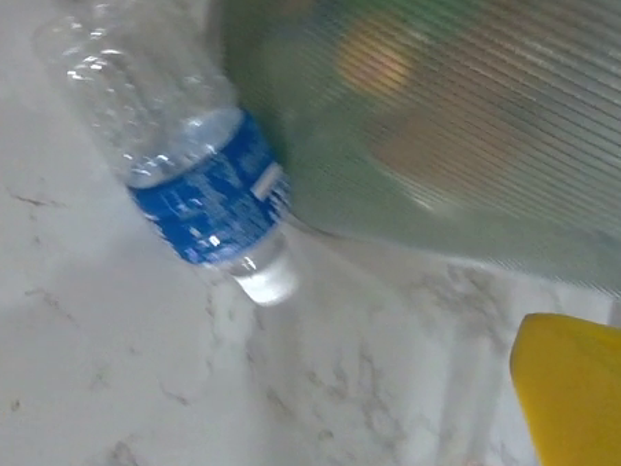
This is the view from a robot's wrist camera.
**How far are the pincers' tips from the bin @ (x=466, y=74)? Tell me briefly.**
About 12.1 cm.

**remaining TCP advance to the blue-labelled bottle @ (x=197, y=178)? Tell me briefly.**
Still 11.8 cm.

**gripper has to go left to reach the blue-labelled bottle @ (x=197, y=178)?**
Yep.

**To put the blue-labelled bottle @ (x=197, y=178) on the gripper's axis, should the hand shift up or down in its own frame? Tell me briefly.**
Go down.

